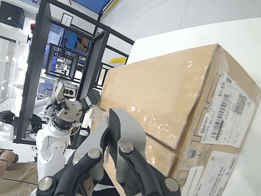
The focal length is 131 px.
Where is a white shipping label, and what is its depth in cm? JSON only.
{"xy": [225, 99], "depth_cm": 15.3}
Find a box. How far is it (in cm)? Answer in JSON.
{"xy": [161, 90], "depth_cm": 18.4}
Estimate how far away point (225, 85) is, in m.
0.15
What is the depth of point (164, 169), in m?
0.15
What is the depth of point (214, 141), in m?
0.16
